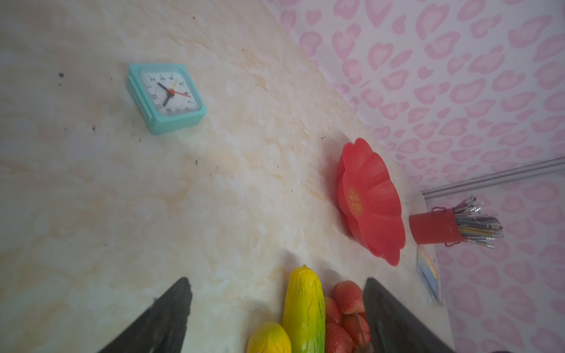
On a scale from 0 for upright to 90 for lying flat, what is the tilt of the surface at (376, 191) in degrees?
45°
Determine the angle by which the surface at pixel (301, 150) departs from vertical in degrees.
90°
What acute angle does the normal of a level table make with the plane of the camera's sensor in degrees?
44°
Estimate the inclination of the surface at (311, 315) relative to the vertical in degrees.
78°
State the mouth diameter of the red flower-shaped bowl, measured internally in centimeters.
23.0 centimetres
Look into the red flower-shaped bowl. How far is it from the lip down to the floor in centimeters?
4.8 centimetres
